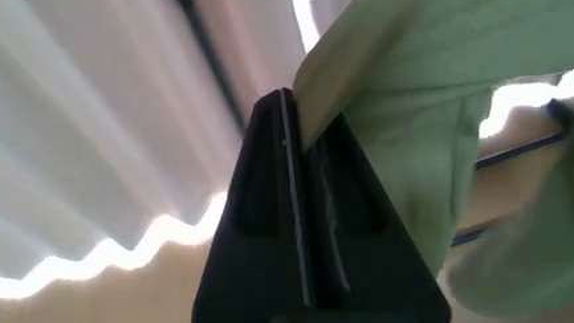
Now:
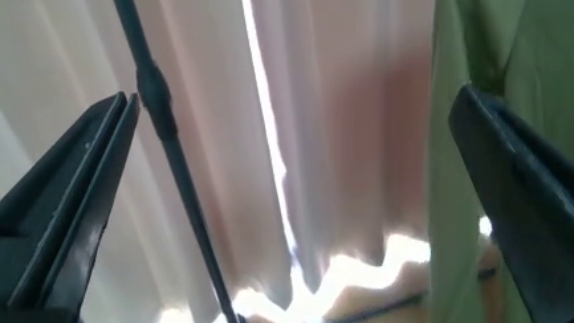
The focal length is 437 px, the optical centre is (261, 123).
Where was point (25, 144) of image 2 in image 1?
[59, 32]
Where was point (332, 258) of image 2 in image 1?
hidden
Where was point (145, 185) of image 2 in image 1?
[181, 69]
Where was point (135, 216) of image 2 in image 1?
[178, 101]
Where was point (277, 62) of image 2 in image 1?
out of view
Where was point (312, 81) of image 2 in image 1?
out of view
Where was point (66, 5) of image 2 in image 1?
out of view
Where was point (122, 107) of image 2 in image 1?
on the gripper
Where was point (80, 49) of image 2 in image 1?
out of view
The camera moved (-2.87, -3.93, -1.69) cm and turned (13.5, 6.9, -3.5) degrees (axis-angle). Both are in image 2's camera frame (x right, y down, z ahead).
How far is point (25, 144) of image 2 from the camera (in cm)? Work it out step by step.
Match in image 1: (59, 32)
Lens distortion: small
Corrected for the turn = (59, 32) rotated by (-13.5, -6.9, 3.5) degrees = (0, 120)
Shift in x = 0 - 25 = -25 px
Pixels from centre = 0 - 261 = -261 px
Depth = (focal length · move right - pixels from centre · move ahead) / shift = (437 · (-2.87) - (-261) · (-1.69)) / (-25) = (-1254.19 - 441.09) / (-25) = -1695.28 / (-25) = 67.8 cm
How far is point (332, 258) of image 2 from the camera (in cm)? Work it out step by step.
Match in image 1: hidden, so can't triangulate
Depth ≈ 113.4 cm
